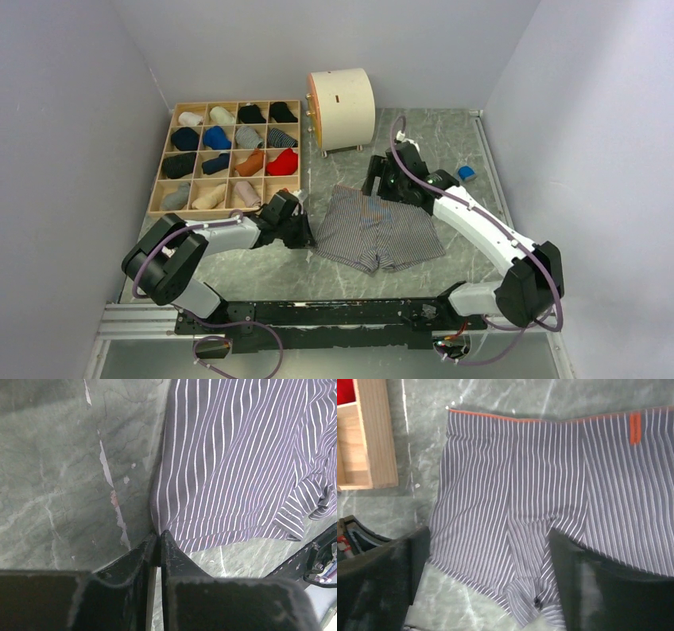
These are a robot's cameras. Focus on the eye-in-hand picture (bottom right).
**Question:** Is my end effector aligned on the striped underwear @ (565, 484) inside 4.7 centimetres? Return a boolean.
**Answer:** False

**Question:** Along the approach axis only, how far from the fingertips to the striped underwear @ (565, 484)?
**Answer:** Close to 11.2 centimetres.

